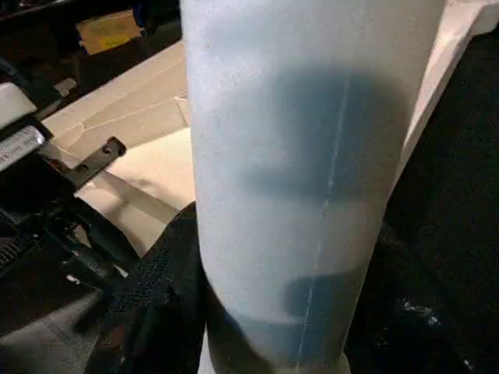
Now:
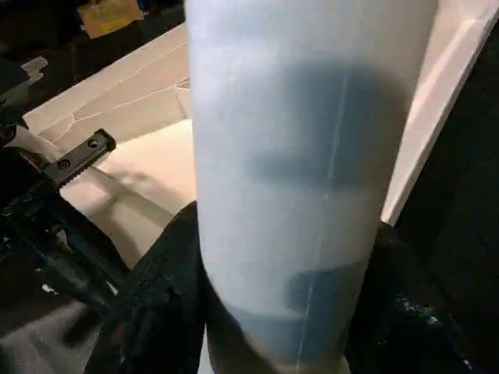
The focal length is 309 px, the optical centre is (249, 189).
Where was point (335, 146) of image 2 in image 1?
moved
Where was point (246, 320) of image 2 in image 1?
moved
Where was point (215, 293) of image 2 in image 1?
on the gripper
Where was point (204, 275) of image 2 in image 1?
on the gripper
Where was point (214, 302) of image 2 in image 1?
on the gripper
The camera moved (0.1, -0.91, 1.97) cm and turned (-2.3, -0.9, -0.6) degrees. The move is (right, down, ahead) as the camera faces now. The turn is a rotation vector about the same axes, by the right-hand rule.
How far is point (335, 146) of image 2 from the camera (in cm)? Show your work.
Match in image 1: it moved, so can't triangulate
Estimated depth ≈ 4.8 cm
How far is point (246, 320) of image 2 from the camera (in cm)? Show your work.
Match in image 1: it moved, so can't triangulate
Estimated depth ≈ 6.8 cm
